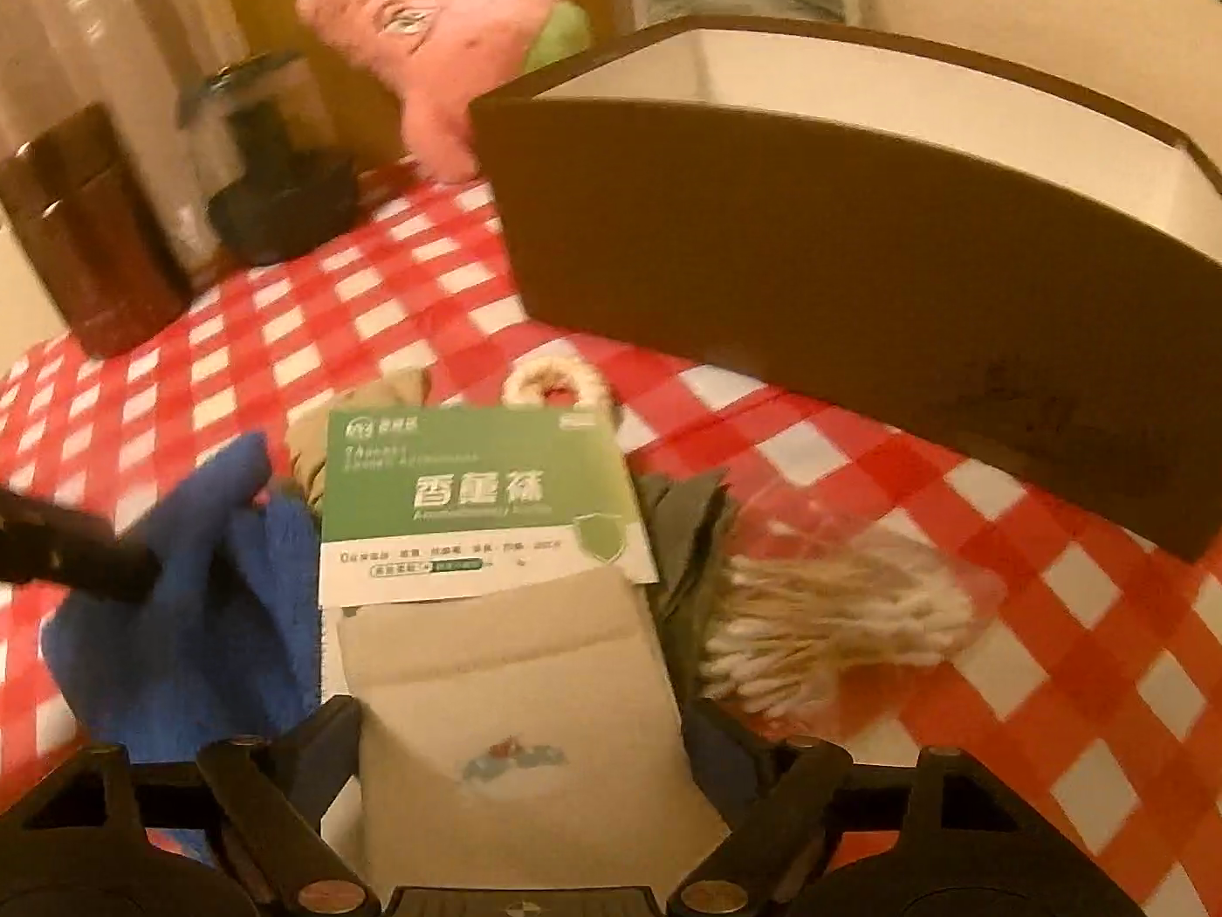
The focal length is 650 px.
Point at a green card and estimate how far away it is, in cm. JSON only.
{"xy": [463, 502], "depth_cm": 18.9}
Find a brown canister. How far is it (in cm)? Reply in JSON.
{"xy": [79, 210], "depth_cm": 33.5}
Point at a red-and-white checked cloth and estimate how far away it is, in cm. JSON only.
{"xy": [1030, 691], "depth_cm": 15.5}
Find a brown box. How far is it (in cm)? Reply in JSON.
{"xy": [967, 250], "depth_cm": 15.1}
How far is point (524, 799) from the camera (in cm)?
12.3
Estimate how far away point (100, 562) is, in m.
0.157
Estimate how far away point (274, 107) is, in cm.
35.7
